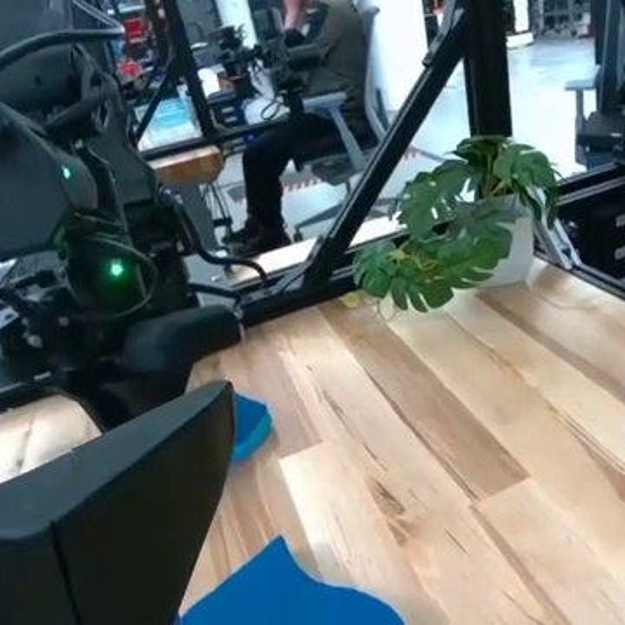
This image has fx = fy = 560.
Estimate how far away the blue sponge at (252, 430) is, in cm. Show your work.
Real span: about 4.0 cm
Opposite edges: (251, 454), (254, 400)
Span in the image = sqrt((254 - 251)^2 + (454 - 400)^2) = 54 px
Distance from the camera = focal length * real span / span in the image = 560 * 4.0 / 54 = 41.5 cm
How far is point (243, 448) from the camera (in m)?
0.387
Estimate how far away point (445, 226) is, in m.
0.501
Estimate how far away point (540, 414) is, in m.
0.379
